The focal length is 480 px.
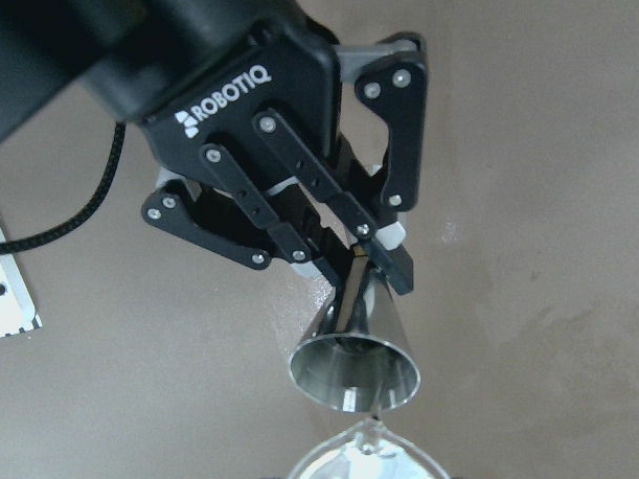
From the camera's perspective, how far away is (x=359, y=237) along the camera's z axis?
0.579 ft

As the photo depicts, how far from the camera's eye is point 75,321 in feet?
1.416

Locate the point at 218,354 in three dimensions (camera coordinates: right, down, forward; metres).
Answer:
(-0.083, 0.094, 0.397)

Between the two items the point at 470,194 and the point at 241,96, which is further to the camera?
the point at 470,194

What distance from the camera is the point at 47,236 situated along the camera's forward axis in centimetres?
22.3

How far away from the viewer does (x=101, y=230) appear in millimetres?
398

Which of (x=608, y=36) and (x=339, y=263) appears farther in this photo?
(x=608, y=36)

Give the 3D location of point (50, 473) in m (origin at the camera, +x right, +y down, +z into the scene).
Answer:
(-0.275, 0.240, 0.494)

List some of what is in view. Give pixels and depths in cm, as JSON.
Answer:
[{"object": "jigger", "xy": [356, 365], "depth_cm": 19.9}]

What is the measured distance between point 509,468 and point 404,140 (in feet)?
1.003

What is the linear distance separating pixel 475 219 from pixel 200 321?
0.228m

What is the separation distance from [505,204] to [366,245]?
0.157 m

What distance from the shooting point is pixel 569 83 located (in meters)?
0.279

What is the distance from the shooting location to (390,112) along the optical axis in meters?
0.140

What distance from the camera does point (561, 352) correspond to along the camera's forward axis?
12.57 inches

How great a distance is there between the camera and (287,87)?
0.133 metres

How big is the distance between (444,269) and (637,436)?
0.551 ft
